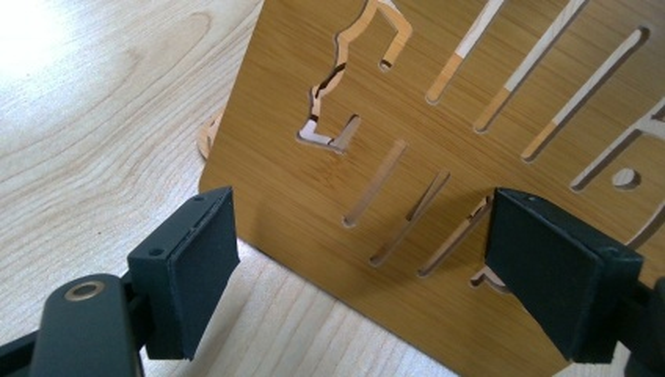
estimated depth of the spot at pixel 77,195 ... 12.2 cm
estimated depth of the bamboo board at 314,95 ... 8.9 cm
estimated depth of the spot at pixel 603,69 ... 7.1 cm
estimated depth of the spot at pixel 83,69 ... 14.3 cm
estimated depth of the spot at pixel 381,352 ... 12.6 cm
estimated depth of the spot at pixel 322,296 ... 12.9 cm
